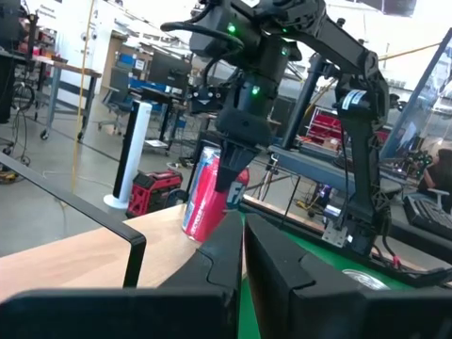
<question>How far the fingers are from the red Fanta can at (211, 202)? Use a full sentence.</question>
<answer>Distance from the claw tips to the red Fanta can at (211, 202) is estimated at 30.7 centimetres.</answer>
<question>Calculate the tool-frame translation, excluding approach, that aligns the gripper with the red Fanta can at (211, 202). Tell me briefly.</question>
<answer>It's 1.7 centimetres to the left and 12.5 centimetres down.</answer>
